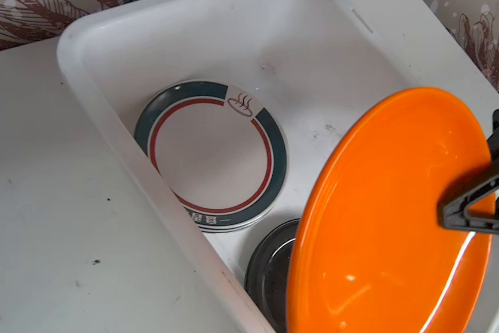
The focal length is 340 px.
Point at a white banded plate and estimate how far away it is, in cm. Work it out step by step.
Pixel: (212, 155)
Opposite edges: (172, 86), (264, 212)
Size in the image = sqrt((264 - 172)**2 + (212 - 86)**2) = 156 px
True size ~ 18.0 cm
Distance = focal length * true size / size in the image = 340 * 18.0 / 156 = 39.2 cm
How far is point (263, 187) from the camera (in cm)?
41.4
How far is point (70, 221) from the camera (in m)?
0.348
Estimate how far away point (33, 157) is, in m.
0.358
